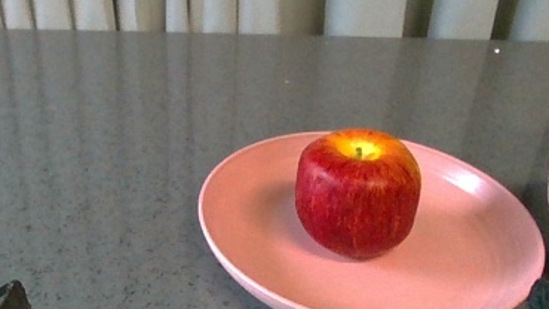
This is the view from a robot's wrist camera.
Operator: If you covered the half of the photo that doesn't show the apple, which half would stay visible, left or right?
Robot: right
Operator: To put the plate located at <468, 263> at the image centre by sliding the object itself, should it move right or left?
Robot: left
